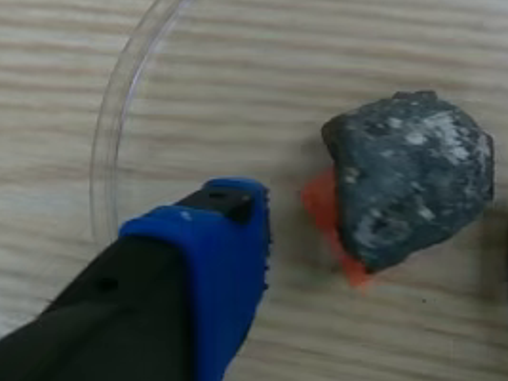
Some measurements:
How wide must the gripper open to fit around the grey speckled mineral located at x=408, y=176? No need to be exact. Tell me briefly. roughly 21 mm
